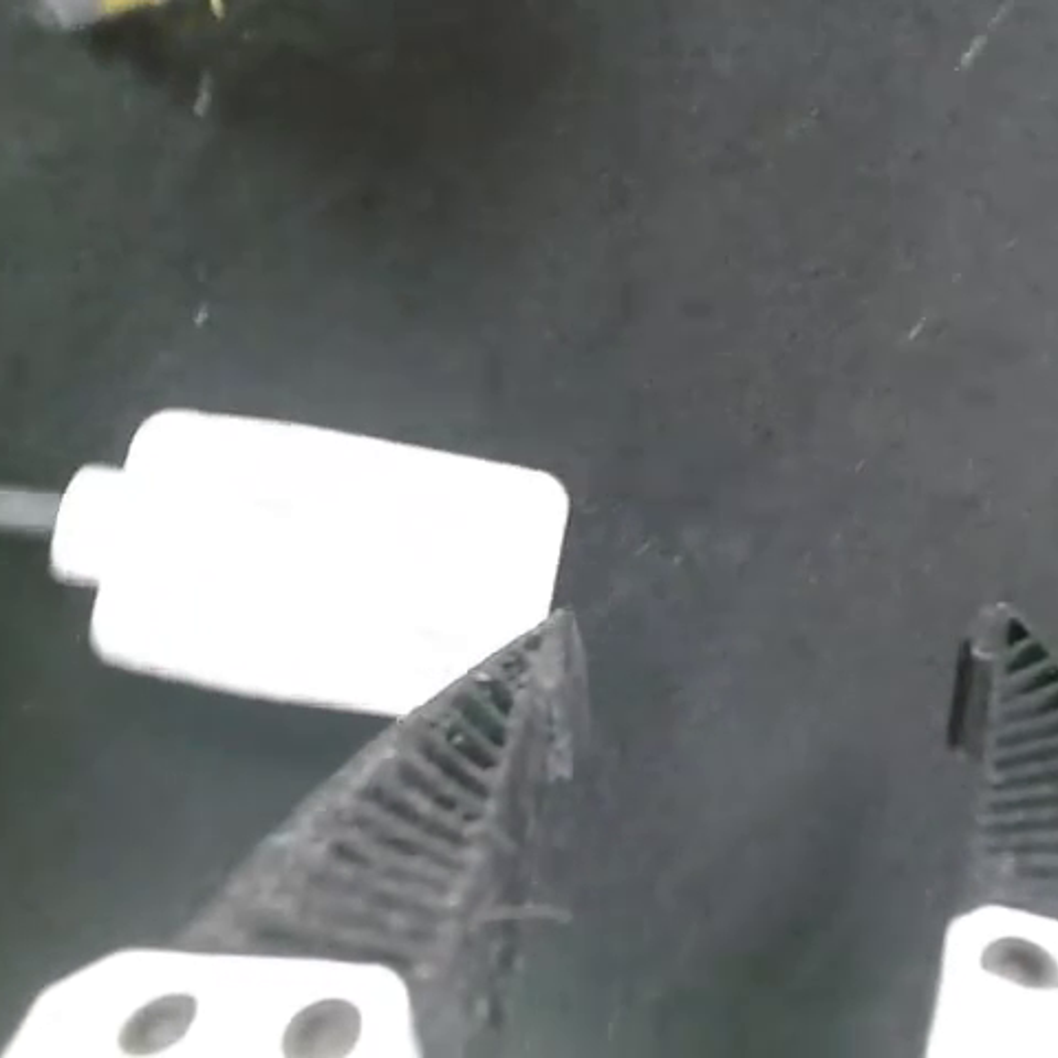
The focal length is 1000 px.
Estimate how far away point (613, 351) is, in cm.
14.3
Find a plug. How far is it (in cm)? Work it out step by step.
Pixel: (316, 563)
Edge pixels: (234, 692), (285, 423)
Apparent size = sqrt((285 - 234)^2 + (692 - 423)^2) = 274 px
Real size: about 3.4 cm
Depth = focal length * real size / apparent size = 1000 * 3.4 / 274 = 12.4 cm
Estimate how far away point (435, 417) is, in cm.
13.6
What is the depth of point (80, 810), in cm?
12.5
